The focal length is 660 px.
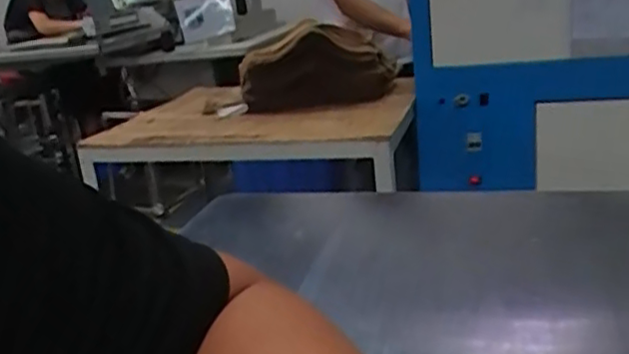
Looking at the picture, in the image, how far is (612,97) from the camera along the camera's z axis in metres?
1.431

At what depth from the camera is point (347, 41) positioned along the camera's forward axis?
1817 millimetres

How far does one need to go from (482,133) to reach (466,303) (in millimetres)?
985

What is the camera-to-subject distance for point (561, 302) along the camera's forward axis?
26.91 inches

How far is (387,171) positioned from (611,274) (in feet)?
2.494

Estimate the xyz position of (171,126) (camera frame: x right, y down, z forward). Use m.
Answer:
(-0.370, -0.131, 1.711)

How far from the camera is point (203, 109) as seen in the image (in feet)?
5.872

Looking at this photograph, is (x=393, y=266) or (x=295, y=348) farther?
(x=393, y=266)

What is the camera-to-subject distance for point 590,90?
1436 mm

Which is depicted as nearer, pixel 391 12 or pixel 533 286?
pixel 533 286

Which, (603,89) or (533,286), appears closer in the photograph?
(533,286)

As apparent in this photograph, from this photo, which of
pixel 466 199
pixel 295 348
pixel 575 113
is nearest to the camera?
pixel 295 348

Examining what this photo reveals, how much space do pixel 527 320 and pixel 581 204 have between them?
16.8 cm

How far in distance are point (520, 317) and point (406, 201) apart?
171 millimetres

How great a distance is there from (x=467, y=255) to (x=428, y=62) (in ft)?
3.329

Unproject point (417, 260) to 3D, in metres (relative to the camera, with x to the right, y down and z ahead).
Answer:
(0.116, 0.094, 0.743)

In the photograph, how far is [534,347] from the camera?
719 mm

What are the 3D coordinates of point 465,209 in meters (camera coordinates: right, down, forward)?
(0.155, 0.034, 0.681)

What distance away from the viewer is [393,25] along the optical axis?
6.643 ft

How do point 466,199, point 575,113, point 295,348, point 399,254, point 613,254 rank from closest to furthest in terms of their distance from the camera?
point 295,348 → point 613,254 → point 466,199 → point 399,254 → point 575,113

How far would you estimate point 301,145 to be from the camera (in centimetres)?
139.2

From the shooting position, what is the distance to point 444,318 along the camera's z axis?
0.746 metres

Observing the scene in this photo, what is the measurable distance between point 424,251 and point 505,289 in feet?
0.308
